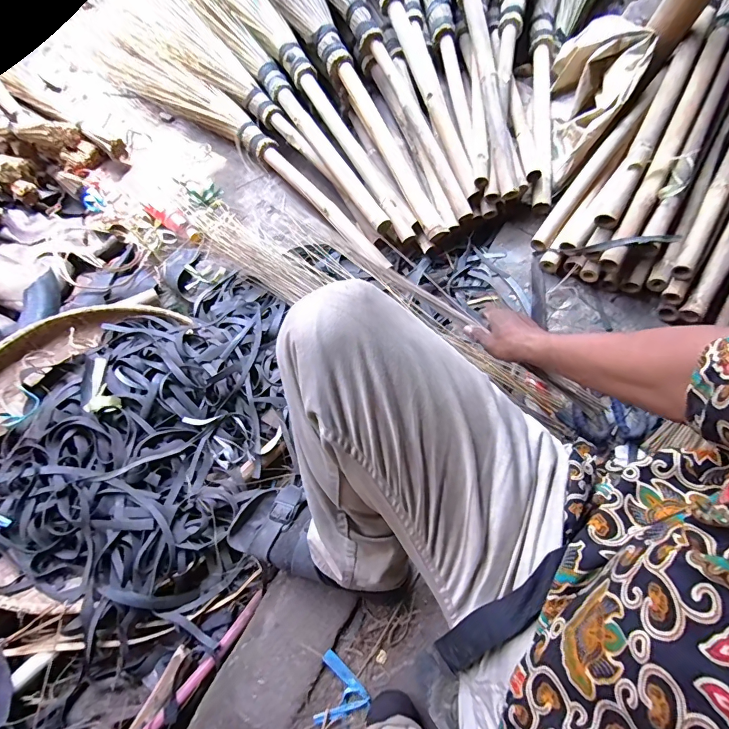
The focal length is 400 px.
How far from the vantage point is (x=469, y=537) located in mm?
379

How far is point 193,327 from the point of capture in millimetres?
857

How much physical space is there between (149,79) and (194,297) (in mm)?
703

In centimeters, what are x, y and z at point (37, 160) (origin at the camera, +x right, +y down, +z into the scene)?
(-83.2, -52.0, 102.9)

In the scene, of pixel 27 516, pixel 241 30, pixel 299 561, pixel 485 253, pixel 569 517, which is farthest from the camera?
pixel 241 30

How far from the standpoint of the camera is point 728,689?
0.165 m

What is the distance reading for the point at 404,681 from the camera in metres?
0.581

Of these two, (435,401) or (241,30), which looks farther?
(241,30)

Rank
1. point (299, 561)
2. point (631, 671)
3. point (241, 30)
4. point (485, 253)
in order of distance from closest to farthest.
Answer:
point (631, 671), point (299, 561), point (485, 253), point (241, 30)

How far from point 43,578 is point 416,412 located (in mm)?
718

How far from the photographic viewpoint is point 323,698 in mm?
574

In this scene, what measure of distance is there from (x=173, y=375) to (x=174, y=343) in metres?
0.067

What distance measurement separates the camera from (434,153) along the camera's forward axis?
34.63 inches

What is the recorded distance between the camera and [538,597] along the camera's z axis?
0.330m

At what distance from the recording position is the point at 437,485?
0.375 m

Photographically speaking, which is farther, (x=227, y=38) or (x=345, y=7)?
(x=227, y=38)

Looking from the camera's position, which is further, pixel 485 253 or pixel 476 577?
pixel 485 253

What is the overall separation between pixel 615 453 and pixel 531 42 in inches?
39.90

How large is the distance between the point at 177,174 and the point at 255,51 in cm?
36.3

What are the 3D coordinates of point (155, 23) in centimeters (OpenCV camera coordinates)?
(-56.6, -92.6, 109.9)

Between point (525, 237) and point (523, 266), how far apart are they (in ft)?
0.297

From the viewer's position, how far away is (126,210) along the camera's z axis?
3.437 feet

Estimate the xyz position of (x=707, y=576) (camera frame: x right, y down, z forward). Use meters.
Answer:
(0.158, 0.098, 0.187)
